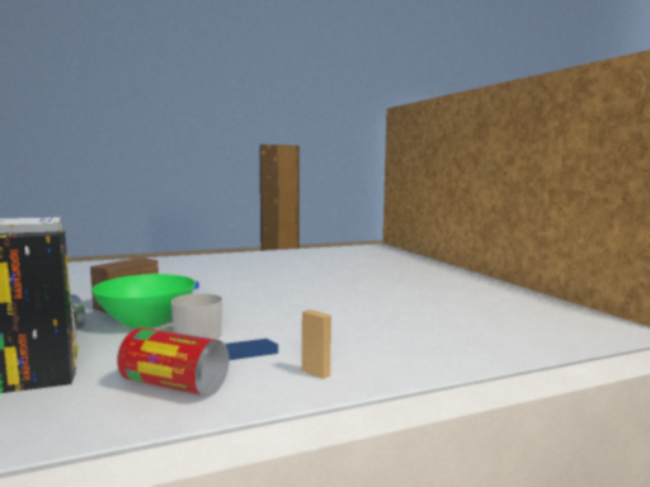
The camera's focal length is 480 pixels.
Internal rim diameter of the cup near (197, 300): 7.7 centimetres
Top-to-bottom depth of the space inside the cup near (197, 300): 5.2 centimetres
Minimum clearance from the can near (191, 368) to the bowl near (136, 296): 13.1 centimetres
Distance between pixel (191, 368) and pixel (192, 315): 18.8 centimetres
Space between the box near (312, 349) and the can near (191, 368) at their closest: 9.7 centimetres
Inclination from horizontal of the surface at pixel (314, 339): 90 degrees
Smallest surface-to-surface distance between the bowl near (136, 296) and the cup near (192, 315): 0.9 centimetres
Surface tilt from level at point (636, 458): 90 degrees
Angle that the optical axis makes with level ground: 9 degrees
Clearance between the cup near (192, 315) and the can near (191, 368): 8.7 centimetres
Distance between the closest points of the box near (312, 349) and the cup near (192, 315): 17.5 centimetres
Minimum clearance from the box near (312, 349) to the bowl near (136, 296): 26.1 centimetres
